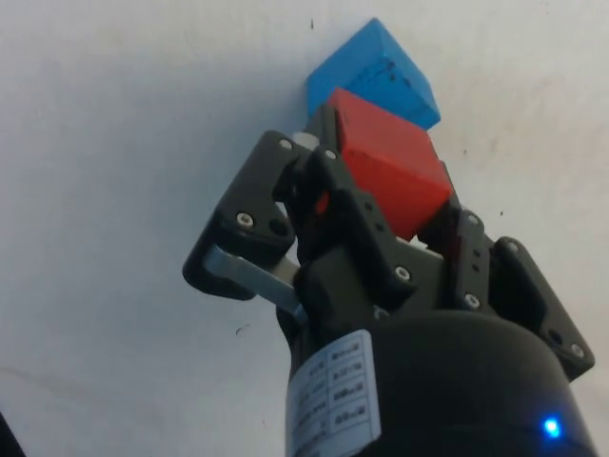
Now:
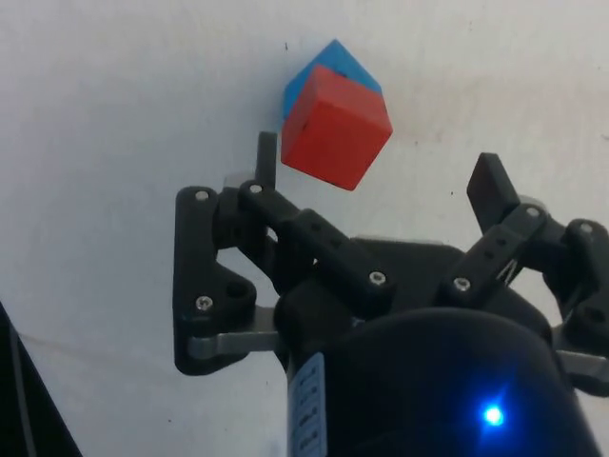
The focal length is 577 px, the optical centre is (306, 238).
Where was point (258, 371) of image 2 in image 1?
[253, 408]
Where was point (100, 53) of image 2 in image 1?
[74, 23]
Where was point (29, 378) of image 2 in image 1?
out of view
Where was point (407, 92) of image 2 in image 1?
[459, 90]
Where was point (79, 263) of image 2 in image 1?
[45, 278]
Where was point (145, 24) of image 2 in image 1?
out of view
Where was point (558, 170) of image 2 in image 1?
out of view
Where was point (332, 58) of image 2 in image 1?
[372, 40]
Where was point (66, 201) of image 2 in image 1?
[29, 205]
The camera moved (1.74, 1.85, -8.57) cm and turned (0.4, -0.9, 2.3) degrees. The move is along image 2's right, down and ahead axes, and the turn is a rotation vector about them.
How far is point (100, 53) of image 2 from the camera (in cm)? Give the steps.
Match in image 1: (74, 23)
Lens distortion: small
Without the rotation = (74, 23) rotated by (-0.4, 0.9, -2.3) degrees = (77, 38)
Disparity in x = 77 − 100 = -23 px
Pixels from centre = 77 − 306 = -229 px
Depth = (focal length × move right − pixels from centre × move ahead) / disparity = (577 × 1.74 − (-229) × (-8.57)) / (-23) = (1003.98 − 1962.53) / (-23) = -958.55 / (-23) = 41.7 cm
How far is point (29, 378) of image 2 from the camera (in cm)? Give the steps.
Match in image 1: out of view, so can't triangulate
Estimated depth ≈ 61.8 cm
